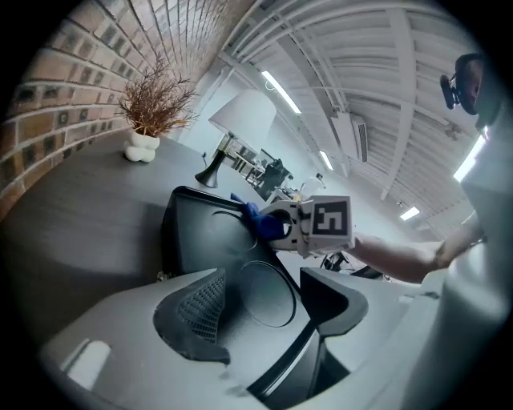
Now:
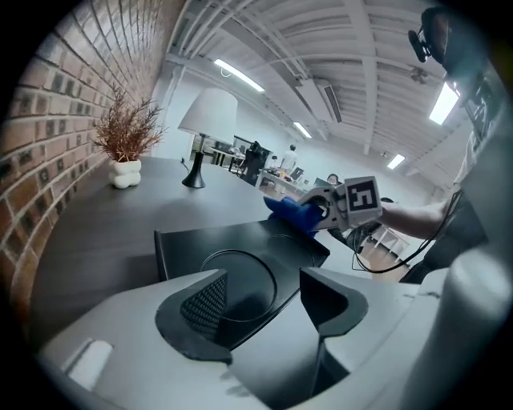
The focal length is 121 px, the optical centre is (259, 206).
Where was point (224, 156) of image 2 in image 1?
[245, 164]
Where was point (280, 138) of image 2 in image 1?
[303, 162]
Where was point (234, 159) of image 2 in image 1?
[253, 170]
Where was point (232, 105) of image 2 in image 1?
[270, 113]
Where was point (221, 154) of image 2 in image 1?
[243, 162]
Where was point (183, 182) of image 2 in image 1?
[197, 176]
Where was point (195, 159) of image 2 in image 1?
[216, 157]
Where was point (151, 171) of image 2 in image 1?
[168, 154]
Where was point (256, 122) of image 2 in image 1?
[284, 141]
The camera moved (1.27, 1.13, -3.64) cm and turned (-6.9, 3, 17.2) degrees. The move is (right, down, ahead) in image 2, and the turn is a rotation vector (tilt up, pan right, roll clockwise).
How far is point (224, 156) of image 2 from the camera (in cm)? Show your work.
Match in image 1: (245, 164)
Lens distortion: small
Corrected for the turn = (245, 164) rotated by (6.9, -3, -17.2) degrees = (223, 154)
Parallax in y = 154 - 156 = -2 px, too small to triangulate
Depth ≈ 340.3 cm
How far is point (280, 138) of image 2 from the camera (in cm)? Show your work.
Match in image 1: (303, 162)
Lens distortion: too large to triangulate
Depth ≈ 449.1 cm
